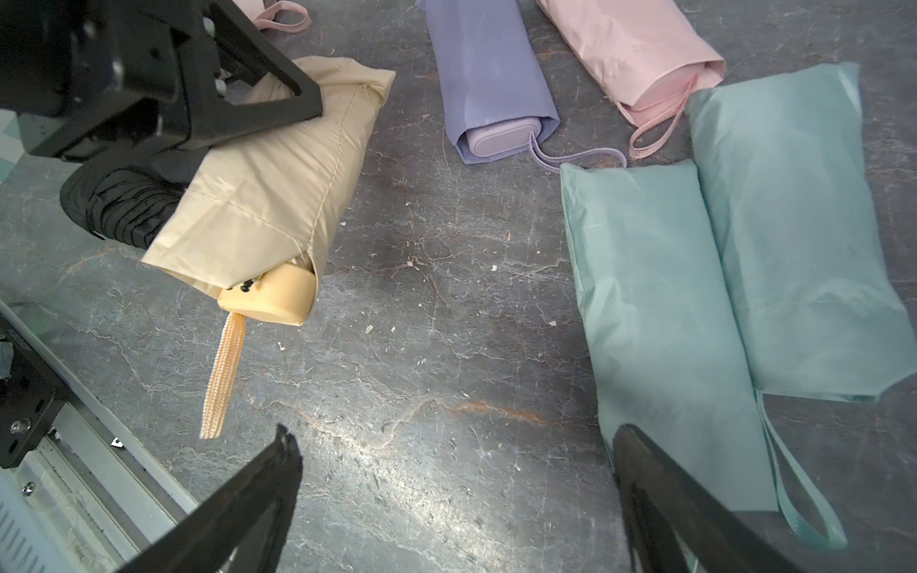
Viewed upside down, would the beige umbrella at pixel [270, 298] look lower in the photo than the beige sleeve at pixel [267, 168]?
no
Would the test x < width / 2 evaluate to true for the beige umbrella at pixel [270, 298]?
yes
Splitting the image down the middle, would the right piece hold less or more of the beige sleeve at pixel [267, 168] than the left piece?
less
